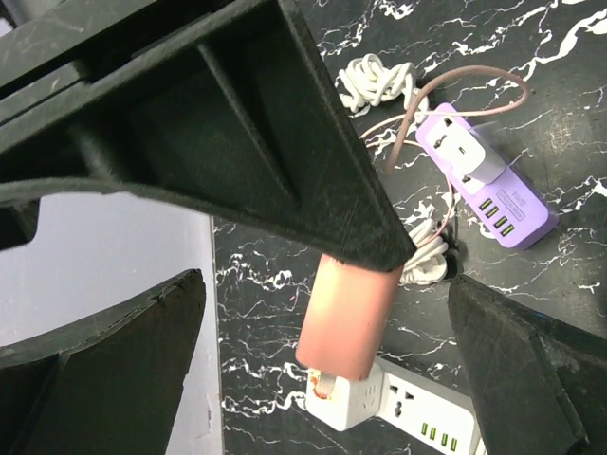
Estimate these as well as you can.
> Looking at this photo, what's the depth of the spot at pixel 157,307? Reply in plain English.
112 millimeters.
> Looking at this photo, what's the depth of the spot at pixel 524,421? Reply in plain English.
88 millimeters.
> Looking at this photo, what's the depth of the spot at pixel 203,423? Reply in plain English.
704 millimeters.
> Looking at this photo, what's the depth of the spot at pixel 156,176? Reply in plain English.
117 millimeters.
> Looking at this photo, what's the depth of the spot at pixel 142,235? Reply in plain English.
708 millimeters.
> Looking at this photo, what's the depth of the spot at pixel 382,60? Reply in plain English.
505 millimeters.
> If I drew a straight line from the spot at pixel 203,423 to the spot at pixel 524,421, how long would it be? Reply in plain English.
The distance is about 715 millimeters.
